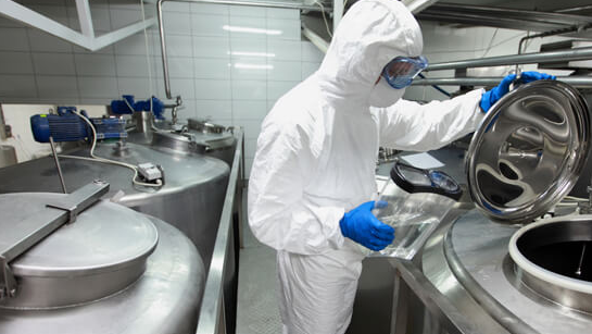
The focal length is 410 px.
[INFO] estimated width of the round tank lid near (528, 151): 0.44m
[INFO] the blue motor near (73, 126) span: 0.33m
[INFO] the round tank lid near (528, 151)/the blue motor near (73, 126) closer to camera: the round tank lid
